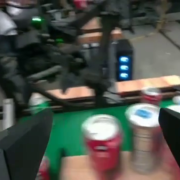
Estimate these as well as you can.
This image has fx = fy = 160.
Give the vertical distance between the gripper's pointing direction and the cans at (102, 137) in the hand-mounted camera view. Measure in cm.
down 9.8
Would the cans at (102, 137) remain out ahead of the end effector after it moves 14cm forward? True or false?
false
